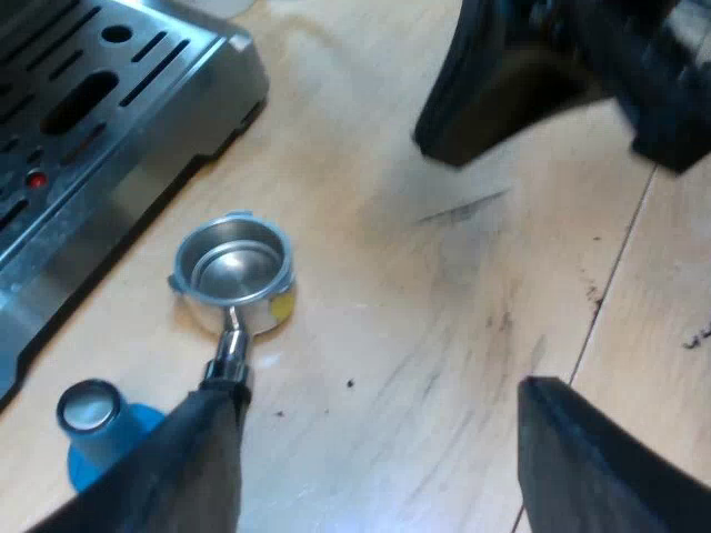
### Give the 3D distance separating the blue tamper at pixel (94, 428) and the metal holder at pixel (233, 270). Tell me briefly.
Close to 4.9 inches.

### As seen in the photo, which lies farther from the camera: the blue tamper at pixel (94, 428) or the metal holder at pixel (233, 270)? Tell me briefly.
It would be the metal holder.

### Tell me how far into the scene the spot at (607, 185) sits, measured from the camera. Tell me briefly.
Close to 17.2 inches.

